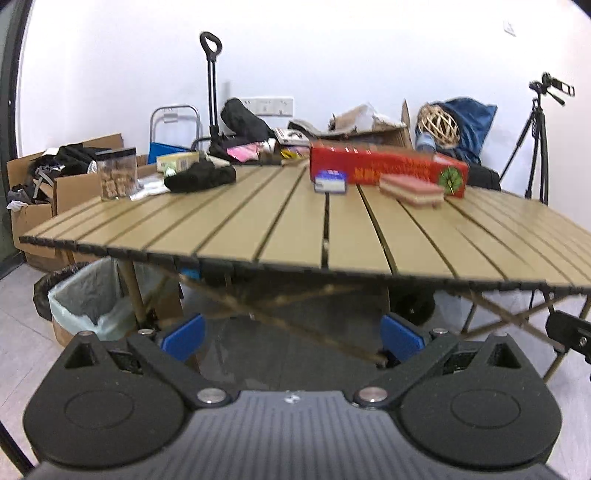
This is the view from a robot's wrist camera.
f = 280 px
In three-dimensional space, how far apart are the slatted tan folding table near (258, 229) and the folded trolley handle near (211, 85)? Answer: 94.0 centimetres.
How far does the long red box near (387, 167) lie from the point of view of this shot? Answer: 50.4 centimetres.
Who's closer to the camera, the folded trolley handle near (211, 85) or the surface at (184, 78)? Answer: The folded trolley handle near (211, 85).
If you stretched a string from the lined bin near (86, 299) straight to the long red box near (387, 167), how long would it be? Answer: 71.0 centimetres.
